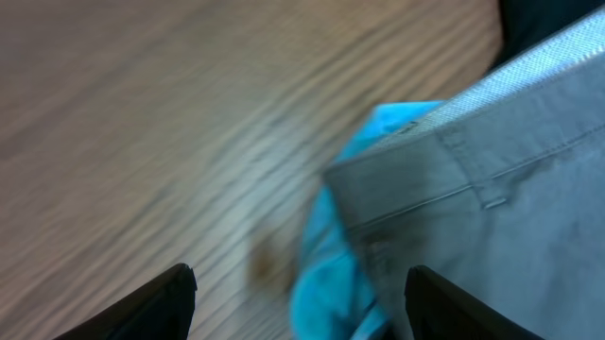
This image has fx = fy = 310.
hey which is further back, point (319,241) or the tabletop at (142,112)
tabletop at (142,112)
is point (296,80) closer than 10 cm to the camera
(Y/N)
N
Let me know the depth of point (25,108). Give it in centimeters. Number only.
20.8
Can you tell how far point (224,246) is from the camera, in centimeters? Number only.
19.3
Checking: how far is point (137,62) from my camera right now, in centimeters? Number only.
20.7
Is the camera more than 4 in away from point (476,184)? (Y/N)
Y
